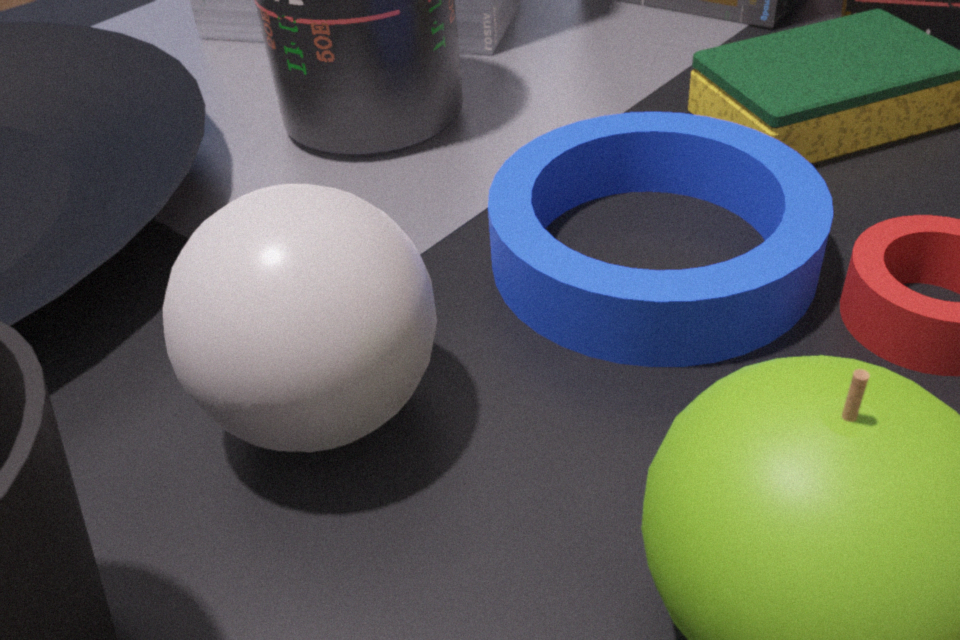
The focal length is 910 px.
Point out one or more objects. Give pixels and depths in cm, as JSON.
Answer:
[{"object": "ball", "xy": [299, 318], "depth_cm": 19.6}]

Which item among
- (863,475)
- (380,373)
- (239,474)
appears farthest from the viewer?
(239,474)

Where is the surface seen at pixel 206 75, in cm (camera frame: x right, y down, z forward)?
(-12.5, -11.1, 41.5)

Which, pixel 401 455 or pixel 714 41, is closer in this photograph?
pixel 401 455

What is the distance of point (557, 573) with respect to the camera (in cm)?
20.7

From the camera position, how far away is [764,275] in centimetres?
24.4

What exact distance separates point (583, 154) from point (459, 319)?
7.5 cm

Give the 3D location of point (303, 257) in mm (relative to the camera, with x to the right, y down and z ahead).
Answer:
(-39, -14, 199)

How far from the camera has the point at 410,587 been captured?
0.21m

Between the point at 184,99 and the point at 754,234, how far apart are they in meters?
0.22

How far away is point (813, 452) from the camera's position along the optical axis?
0.15 m

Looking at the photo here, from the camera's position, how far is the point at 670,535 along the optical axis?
0.538ft

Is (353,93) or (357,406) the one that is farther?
(353,93)

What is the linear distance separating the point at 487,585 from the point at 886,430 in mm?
94

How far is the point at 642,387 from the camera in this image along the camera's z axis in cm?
24.9

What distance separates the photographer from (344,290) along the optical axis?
20.0cm

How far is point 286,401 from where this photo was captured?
201 mm
